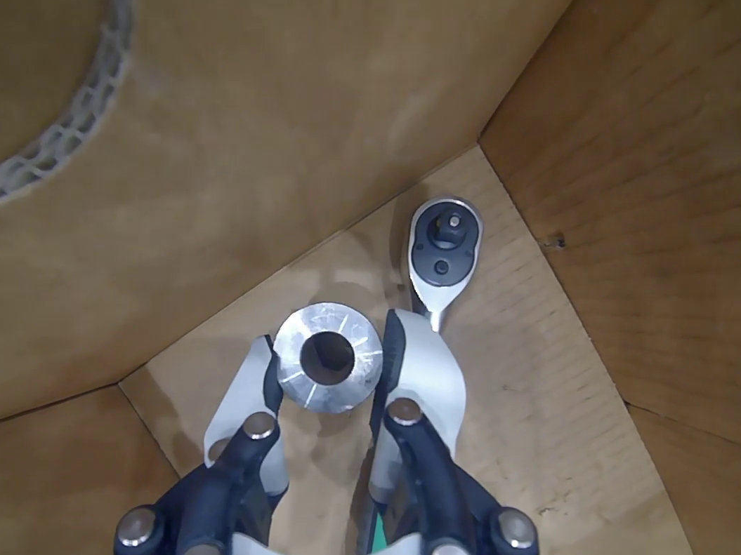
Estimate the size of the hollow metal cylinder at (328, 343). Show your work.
Actual size: about 3.6 cm
Edges: (328, 302), (328, 412)
Apparent size = 412 - 302 = 110 px
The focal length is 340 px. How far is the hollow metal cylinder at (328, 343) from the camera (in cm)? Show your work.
Distance from the camera = focal length * actual size / apparent size = 340 * 3.6 / 110 = 11.1 cm
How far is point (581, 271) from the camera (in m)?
0.148
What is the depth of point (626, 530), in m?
0.176
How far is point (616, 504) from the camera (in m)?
0.175
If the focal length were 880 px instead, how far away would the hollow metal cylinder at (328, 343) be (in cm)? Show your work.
Distance from the camera = focal length * actual size / apparent size = 880 * 3.6 / 110 = 28.8 cm
